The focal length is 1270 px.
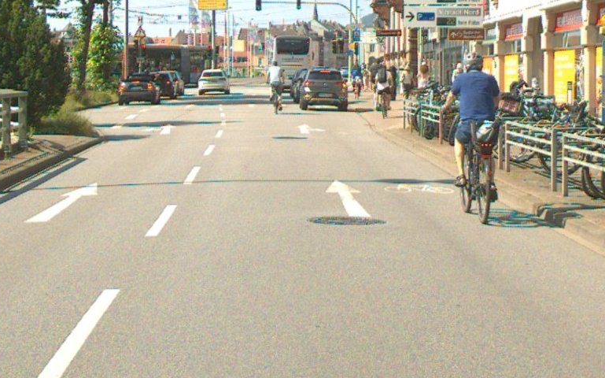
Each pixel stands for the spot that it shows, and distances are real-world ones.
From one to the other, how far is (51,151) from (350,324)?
56.1ft

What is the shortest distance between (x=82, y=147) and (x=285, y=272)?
56.0 feet

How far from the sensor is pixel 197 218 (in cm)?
1391

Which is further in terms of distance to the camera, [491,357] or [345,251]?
[345,251]

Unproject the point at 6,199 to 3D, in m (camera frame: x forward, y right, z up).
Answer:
(17.17, -3.99, -0.13)

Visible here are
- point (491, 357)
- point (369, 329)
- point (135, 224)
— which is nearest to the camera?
point (491, 357)

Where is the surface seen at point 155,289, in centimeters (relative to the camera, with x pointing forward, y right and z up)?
(963, -111, -72)

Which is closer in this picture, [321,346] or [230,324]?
[321,346]

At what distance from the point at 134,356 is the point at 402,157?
16303 mm

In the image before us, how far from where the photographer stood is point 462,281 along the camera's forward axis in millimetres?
9871

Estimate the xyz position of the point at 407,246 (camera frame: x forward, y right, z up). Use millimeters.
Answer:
(11557, 943, -495)

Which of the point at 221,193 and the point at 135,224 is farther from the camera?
the point at 221,193

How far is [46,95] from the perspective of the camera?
1186 inches

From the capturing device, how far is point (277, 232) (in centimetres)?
1270

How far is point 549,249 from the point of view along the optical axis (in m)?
11.6

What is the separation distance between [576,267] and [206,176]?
31.6 ft

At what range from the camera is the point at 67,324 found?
8.28 metres

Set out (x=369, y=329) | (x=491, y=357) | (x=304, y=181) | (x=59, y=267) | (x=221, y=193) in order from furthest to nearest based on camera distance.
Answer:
(x=304, y=181)
(x=221, y=193)
(x=59, y=267)
(x=369, y=329)
(x=491, y=357)

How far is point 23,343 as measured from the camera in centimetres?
767

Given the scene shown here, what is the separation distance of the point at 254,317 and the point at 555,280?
274cm

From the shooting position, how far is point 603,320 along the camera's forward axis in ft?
27.3

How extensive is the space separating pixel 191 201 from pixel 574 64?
68.5 ft

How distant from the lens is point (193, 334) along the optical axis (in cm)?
777
